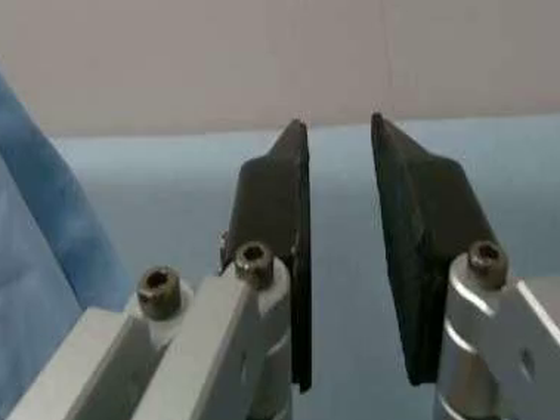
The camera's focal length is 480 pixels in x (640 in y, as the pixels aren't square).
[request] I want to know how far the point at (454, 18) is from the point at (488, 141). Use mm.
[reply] About 125 mm, straight-line.
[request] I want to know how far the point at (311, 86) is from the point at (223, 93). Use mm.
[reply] About 168 mm, straight-line.
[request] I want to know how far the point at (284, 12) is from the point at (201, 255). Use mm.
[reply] About 298 mm, straight-line.
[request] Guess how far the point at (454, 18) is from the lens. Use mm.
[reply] Approximately 537 mm.
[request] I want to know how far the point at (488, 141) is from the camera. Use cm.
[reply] 48.6 cm or so.
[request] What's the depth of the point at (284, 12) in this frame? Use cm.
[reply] That's 66.6 cm.
